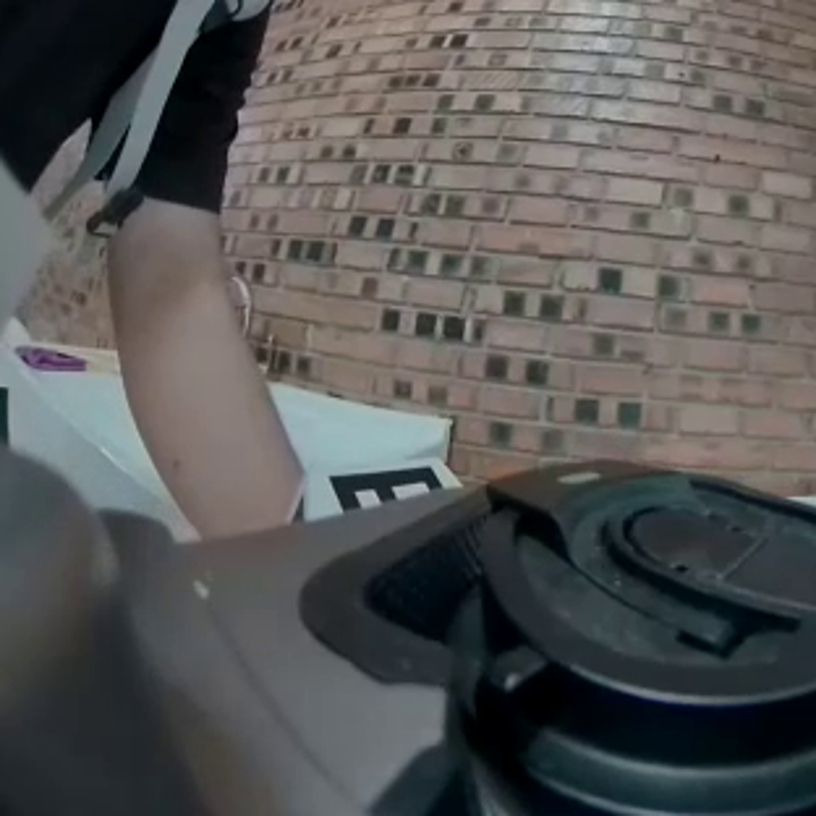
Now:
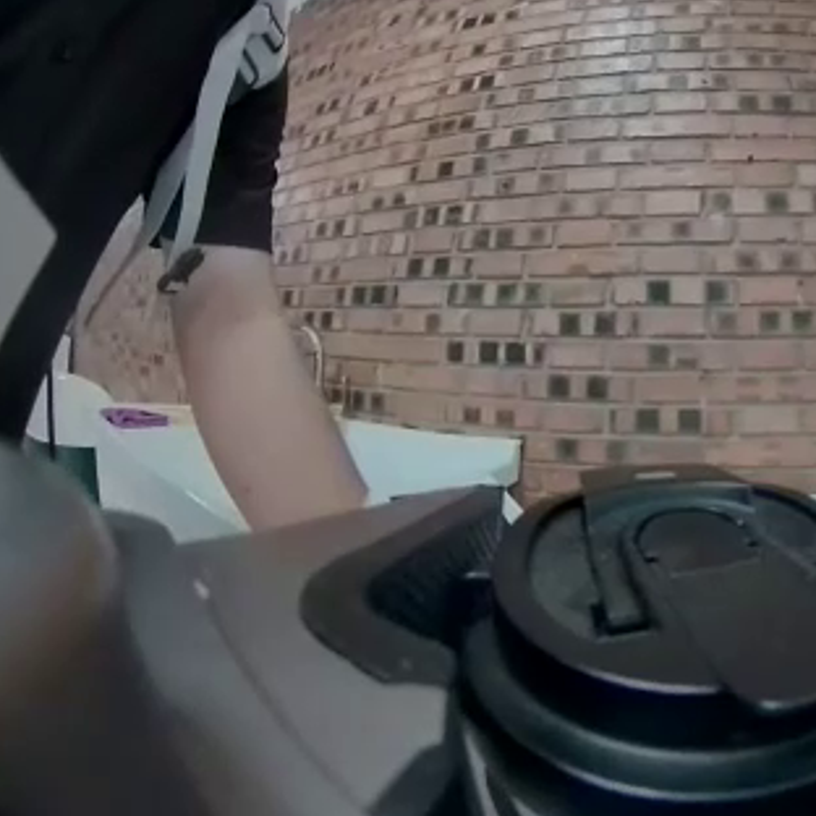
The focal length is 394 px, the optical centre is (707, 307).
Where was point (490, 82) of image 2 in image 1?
[462, 42]
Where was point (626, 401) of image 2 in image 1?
[566, 389]
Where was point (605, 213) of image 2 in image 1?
[563, 192]
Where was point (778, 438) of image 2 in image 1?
[716, 438]
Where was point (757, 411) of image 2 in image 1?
[697, 410]
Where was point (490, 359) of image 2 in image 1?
[426, 332]
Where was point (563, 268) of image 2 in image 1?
[514, 244]
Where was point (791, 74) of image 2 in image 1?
[767, 81]
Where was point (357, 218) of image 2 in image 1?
[302, 166]
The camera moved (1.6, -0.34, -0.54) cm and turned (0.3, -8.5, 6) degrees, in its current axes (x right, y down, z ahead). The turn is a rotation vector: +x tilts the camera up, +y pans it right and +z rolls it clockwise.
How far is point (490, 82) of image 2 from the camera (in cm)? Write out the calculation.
In image 1: (462, 42)
Lens distortion: too large to triangulate
Estimated depth ≈ 82.6 cm
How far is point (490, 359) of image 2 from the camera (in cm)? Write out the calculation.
In image 1: (426, 332)
Lens distortion: too large to triangulate
Estimated depth ≈ 72.6 cm
